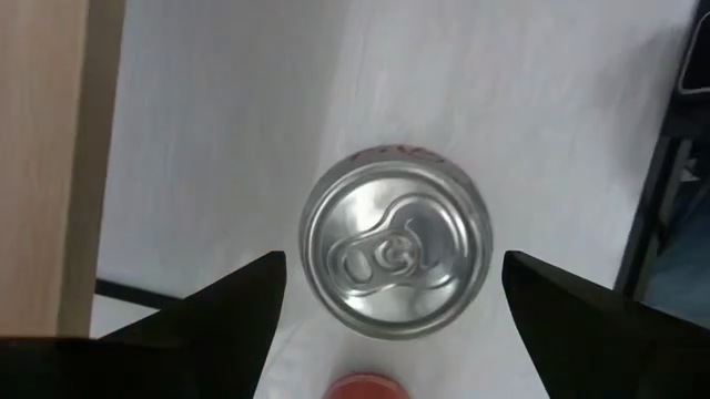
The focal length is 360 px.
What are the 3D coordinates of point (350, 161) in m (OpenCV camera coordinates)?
(-0.005, -0.026, 0.225)

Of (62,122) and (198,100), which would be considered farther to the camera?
(198,100)

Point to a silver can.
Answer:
(396, 246)

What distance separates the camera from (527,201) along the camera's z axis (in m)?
0.225

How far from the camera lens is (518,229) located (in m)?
0.227

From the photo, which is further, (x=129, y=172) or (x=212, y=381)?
(x=129, y=172)

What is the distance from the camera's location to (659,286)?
0.736ft

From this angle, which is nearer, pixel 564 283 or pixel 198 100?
pixel 564 283

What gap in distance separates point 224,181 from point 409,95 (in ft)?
0.433

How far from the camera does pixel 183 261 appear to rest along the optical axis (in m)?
0.248

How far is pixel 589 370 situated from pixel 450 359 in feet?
0.618

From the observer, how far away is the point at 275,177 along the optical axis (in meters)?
0.235

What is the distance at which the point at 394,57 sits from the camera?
0.218 meters

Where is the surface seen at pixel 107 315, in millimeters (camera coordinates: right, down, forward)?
(-182, 81, 258)

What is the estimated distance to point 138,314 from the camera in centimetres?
25.5

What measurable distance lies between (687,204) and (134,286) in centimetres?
36.4

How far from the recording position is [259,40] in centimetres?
22.3

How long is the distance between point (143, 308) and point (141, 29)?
0.190m
